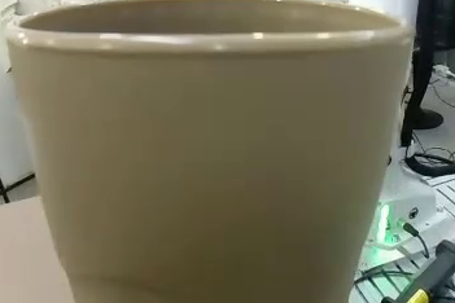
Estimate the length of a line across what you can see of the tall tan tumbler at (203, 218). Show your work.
True size ≈ 5.8 cm
Opposite edges: (48, 218), (371, 218)
Apparent size = 371 - 48 = 323 px
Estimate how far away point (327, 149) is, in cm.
6.6
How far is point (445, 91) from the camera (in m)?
3.298
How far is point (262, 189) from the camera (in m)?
0.065
